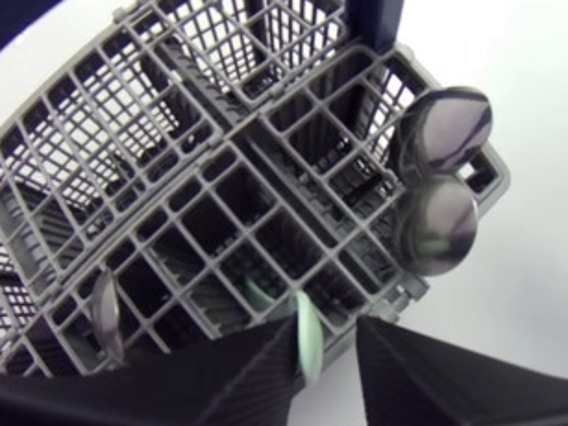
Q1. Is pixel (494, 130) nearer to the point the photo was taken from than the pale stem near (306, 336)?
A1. no

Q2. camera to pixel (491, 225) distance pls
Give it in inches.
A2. ~9.5 inches

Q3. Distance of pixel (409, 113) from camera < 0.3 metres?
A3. yes

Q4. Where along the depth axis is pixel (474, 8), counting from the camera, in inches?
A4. ~10.8 inches

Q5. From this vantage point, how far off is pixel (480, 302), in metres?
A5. ~0.233 metres

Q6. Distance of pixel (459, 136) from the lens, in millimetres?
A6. ~109 millimetres

